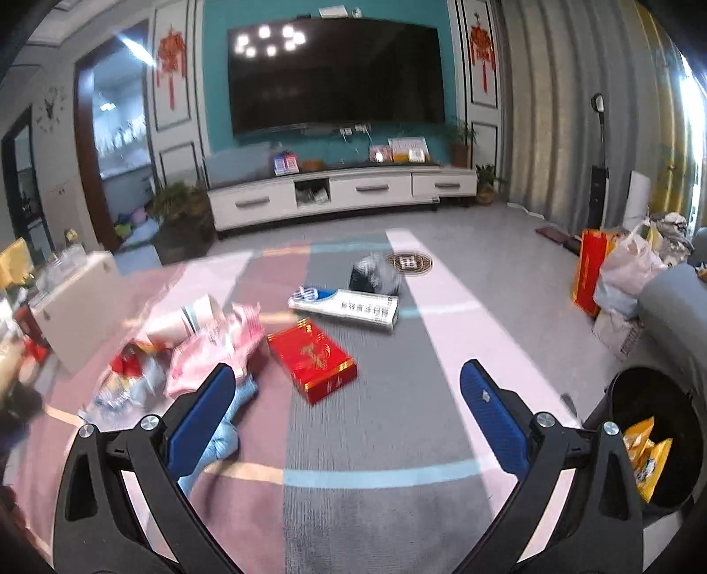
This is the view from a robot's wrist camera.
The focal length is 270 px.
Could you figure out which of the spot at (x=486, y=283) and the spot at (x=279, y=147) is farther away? I think the spot at (x=279, y=147).
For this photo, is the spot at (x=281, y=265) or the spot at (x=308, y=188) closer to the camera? Closer: the spot at (x=281, y=265)
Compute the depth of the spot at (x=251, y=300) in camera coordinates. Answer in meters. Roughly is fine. Roughly 0.38 m.
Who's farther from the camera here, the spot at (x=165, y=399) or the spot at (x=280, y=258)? I'd go with the spot at (x=280, y=258).
